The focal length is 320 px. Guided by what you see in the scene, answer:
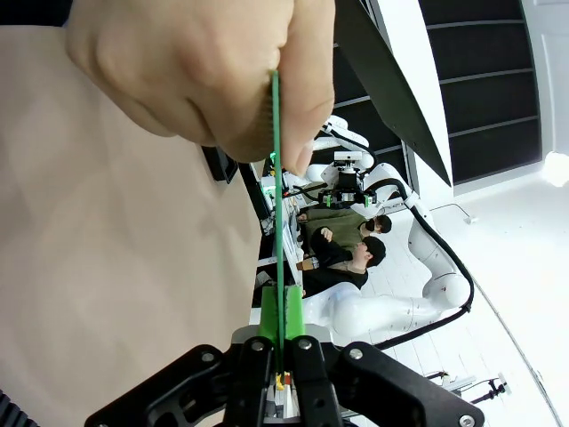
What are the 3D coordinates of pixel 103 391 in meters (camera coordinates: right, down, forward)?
(-0.155, 0.149, 0.218)

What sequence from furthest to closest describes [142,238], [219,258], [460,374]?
[460,374] → [219,258] → [142,238]

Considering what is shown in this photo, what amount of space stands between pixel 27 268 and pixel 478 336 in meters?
3.329

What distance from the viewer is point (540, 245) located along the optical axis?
3.133 meters

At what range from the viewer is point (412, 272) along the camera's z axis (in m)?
3.847

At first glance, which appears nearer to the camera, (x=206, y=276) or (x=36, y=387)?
(x=36, y=387)

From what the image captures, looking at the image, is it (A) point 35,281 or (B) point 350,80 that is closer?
(A) point 35,281

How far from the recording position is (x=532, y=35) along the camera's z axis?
3.469m

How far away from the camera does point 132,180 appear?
36.5 cm

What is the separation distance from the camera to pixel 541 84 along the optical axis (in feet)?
12.525

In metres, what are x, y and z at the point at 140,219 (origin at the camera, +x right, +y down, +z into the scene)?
(-0.174, 0.001, 0.367)

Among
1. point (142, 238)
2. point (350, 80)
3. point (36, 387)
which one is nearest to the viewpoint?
point (36, 387)

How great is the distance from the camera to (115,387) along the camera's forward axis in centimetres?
23.4

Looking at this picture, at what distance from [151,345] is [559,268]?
4.140 m

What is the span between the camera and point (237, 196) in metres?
0.831

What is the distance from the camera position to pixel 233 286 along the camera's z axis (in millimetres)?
622

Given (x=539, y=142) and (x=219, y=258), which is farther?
(x=539, y=142)

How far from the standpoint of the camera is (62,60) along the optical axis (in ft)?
0.844

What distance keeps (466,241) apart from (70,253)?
4.394 m

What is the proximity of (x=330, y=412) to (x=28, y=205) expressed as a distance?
253mm

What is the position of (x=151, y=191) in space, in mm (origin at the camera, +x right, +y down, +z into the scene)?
(-178, -36, 408)

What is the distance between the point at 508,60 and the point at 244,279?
18.195 feet

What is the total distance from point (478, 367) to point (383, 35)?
4065 mm
